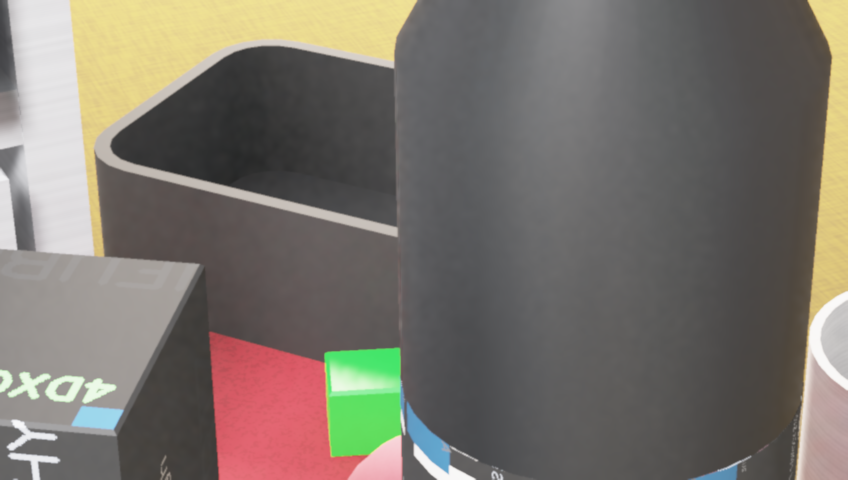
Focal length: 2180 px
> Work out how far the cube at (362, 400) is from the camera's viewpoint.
about 708mm
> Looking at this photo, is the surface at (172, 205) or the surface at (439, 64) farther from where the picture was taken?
the surface at (172, 205)
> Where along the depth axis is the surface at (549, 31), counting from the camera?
about 404mm
